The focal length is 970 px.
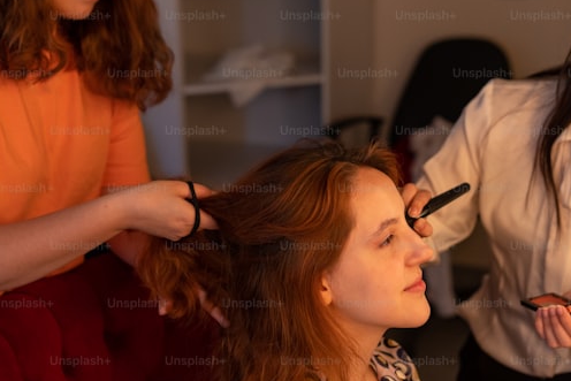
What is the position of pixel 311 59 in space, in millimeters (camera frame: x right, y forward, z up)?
(99, 3673, 501)

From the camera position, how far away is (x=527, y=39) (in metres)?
3.62

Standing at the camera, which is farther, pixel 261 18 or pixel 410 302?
pixel 261 18

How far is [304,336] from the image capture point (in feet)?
4.41

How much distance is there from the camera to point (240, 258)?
4.63 feet

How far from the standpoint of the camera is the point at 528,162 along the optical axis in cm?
162

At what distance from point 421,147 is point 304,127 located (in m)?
0.70

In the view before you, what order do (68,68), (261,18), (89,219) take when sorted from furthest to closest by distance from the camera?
(261,18), (68,68), (89,219)

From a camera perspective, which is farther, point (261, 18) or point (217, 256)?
point (261, 18)

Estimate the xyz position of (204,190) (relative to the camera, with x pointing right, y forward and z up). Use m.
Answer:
(-0.12, 1.39, 0.00)

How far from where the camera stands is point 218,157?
3636mm

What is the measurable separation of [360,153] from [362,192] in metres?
0.11

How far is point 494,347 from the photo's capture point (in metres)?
1.70

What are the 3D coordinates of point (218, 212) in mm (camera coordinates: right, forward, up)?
(-97, 1391, -31)

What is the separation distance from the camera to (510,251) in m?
1.67

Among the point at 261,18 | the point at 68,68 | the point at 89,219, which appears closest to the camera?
the point at 89,219

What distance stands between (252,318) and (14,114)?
0.48 metres

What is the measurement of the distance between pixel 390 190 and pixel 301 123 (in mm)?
2451

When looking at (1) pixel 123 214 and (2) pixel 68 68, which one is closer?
(1) pixel 123 214

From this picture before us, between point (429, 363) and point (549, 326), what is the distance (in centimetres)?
197

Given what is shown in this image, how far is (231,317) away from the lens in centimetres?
143

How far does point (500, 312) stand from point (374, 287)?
451 mm

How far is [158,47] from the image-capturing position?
1690mm
